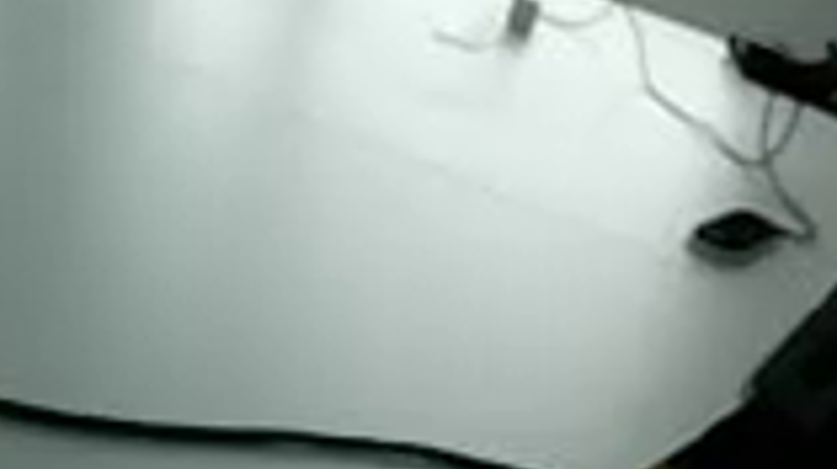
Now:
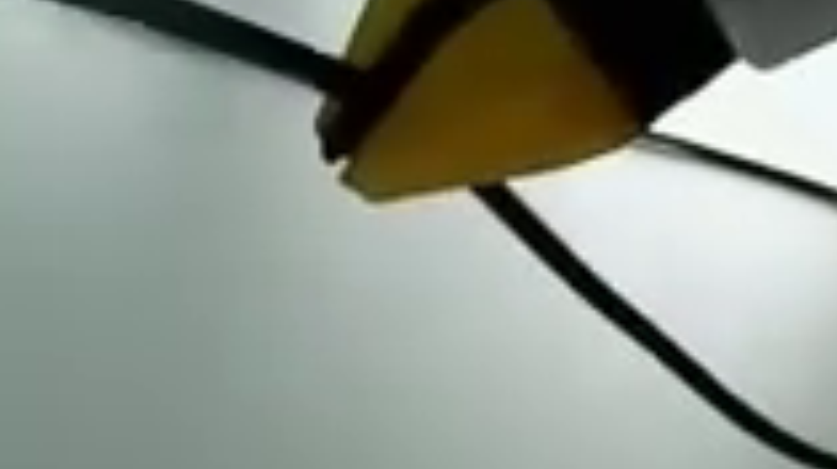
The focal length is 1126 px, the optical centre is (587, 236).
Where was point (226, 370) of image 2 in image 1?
out of view
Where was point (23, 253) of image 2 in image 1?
out of view
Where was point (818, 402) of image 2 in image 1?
out of view
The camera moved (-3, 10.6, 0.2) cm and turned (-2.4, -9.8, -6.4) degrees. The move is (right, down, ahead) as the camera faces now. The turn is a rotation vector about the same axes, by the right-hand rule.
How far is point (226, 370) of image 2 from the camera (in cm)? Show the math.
Same point in image 1: out of view, so can't triangulate
Depth ≈ 30.6 cm
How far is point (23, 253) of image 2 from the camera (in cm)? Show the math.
Same point in image 1: out of view, so can't triangulate
Depth ≈ 31.9 cm
